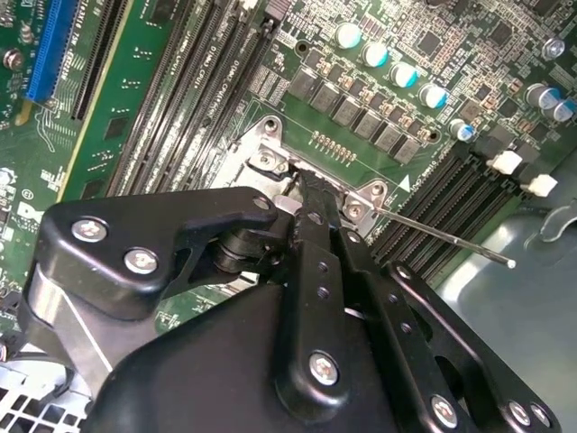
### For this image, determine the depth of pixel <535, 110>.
Estimated at 14.7cm.

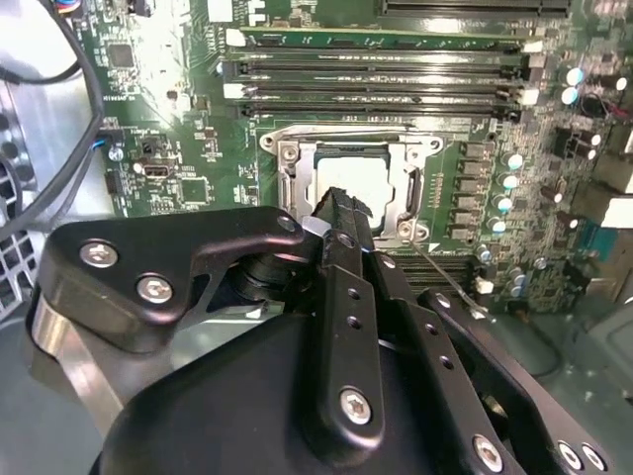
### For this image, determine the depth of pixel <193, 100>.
Estimated at 21.1cm.

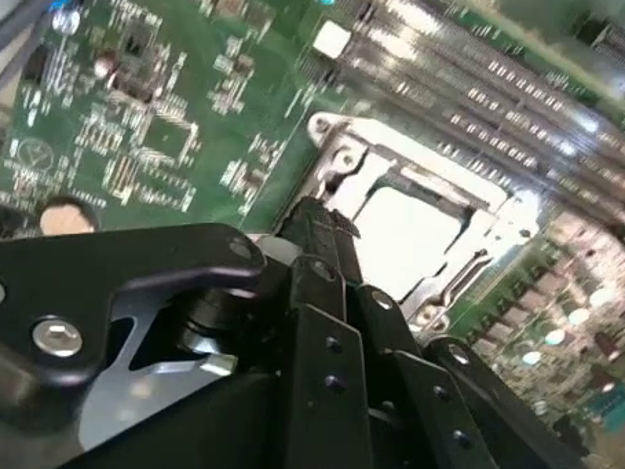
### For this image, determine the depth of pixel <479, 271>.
Estimated at 22.5cm.

